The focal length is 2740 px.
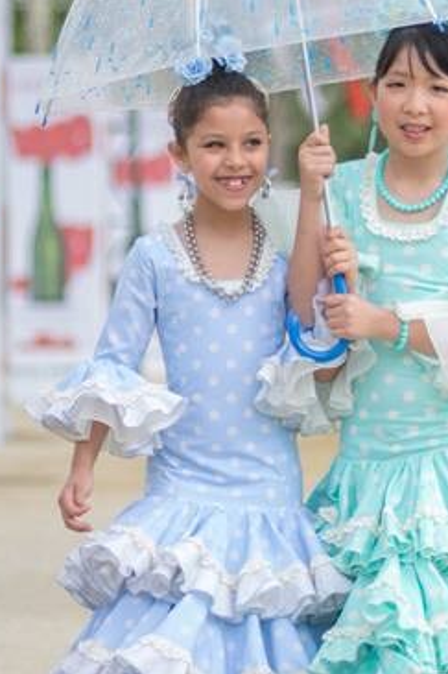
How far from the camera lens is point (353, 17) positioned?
16.3 ft

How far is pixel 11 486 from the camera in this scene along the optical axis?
44.6 feet

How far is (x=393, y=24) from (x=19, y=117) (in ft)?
49.4

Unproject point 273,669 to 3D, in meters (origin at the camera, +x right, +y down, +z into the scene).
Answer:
(0.09, 0.58, 4.86)

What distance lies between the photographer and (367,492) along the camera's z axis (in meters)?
4.98

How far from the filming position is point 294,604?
4854mm

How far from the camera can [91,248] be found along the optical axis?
1965 centimetres

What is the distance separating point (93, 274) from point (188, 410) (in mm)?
14627

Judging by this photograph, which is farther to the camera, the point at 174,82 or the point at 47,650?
the point at 47,650

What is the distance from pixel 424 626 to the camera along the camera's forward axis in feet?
15.5

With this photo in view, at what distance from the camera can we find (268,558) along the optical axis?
4.89 m

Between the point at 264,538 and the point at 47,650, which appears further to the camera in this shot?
the point at 47,650

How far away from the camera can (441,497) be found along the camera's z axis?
4.89 m

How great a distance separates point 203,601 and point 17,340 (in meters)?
15.2

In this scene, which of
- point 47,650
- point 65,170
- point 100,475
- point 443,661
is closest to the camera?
point 443,661

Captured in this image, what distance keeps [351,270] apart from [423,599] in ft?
1.95

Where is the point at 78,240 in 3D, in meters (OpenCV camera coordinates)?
(-1.04, -0.69, 19.65)

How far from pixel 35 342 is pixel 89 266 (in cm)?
72

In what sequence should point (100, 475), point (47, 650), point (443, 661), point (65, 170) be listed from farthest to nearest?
point (65, 170)
point (100, 475)
point (47, 650)
point (443, 661)

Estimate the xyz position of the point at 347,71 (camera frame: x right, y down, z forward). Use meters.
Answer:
(0.24, -0.53, 5.42)

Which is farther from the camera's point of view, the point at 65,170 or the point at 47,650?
the point at 65,170

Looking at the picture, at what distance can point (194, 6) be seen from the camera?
16.2ft

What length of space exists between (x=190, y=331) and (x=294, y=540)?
440 millimetres
